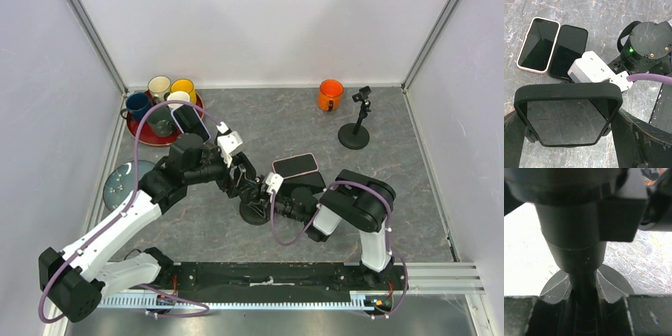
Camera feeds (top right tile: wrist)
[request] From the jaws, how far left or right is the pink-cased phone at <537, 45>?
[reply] 8.1cm to the left.
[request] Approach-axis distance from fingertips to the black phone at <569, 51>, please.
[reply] That'd be 24.9cm.
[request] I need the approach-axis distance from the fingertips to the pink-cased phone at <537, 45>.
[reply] Roughly 25.8cm ahead of the tips.
